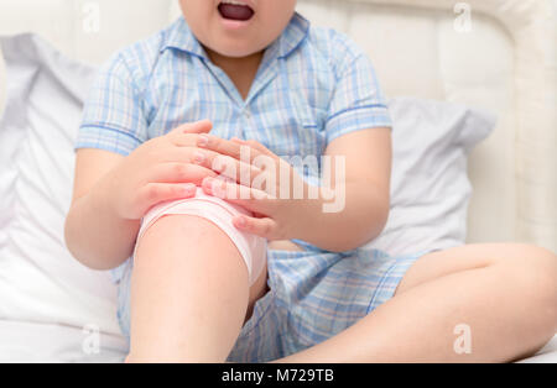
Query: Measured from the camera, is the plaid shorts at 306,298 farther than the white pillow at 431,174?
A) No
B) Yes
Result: A
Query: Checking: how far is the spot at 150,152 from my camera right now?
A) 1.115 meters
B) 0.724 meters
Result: A
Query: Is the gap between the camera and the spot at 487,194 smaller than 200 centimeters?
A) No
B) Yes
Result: B
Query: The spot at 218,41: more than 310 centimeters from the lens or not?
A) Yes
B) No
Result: B
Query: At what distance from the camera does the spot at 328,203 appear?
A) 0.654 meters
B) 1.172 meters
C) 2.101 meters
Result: B
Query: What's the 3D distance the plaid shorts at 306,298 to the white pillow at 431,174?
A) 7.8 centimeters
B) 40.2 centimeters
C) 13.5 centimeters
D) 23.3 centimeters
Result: B
